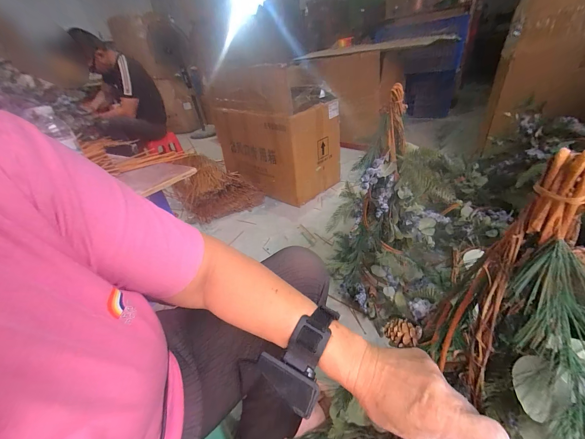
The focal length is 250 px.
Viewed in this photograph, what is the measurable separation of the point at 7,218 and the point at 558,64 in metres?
1.922

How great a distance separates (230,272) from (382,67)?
1.826 meters

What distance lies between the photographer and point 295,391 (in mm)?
239

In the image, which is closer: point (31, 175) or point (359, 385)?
point (31, 175)

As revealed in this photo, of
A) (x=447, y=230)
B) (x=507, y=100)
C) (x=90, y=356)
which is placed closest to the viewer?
(x=90, y=356)

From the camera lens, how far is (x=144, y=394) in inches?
7.47

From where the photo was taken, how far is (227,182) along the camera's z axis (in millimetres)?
1367

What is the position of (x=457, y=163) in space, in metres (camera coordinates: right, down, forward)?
(0.688, -0.235, 1.023)

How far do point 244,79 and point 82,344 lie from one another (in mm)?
1303

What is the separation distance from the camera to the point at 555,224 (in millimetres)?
153

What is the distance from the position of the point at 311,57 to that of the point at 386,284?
174.7cm

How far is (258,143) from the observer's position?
1.330m

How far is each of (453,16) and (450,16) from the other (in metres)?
0.057

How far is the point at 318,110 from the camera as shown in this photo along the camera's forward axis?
1193mm

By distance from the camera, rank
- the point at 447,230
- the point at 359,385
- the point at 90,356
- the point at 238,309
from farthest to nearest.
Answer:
the point at 447,230 > the point at 238,309 > the point at 359,385 > the point at 90,356

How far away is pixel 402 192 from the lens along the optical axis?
21.95 inches

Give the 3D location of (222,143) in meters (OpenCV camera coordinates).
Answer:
(-0.460, -0.499, 1.619)

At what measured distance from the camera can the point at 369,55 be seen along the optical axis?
1584mm

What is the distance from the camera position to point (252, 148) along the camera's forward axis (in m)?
1.377

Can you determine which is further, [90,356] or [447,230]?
[447,230]

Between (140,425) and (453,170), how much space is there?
1.169 metres

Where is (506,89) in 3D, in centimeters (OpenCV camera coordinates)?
(119.7, -72.7, 137.0)

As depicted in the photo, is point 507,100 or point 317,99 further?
point 507,100
